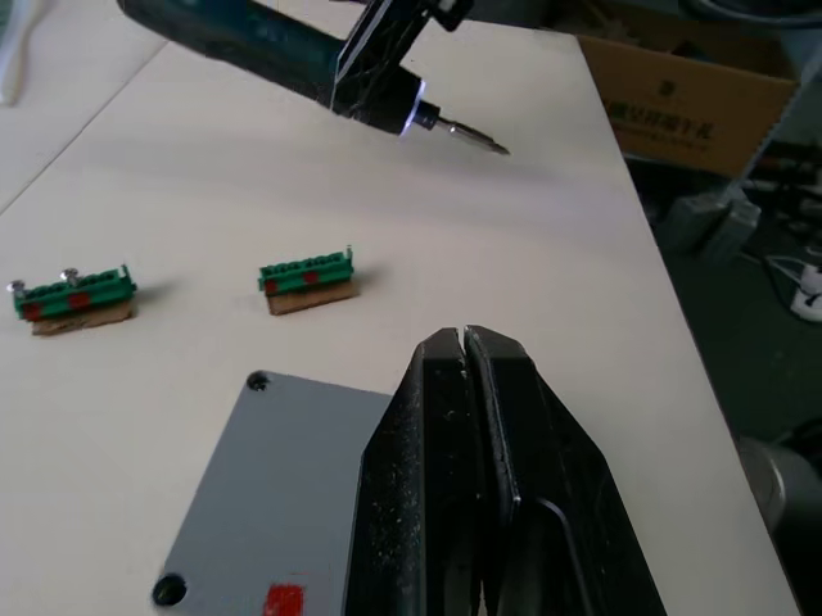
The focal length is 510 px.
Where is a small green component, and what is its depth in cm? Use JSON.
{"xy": [278, 279], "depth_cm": 25.1}
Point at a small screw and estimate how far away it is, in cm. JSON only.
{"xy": [69, 275], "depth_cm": 23.5}
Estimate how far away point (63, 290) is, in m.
0.23
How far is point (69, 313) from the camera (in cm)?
24.0
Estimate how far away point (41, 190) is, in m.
0.30
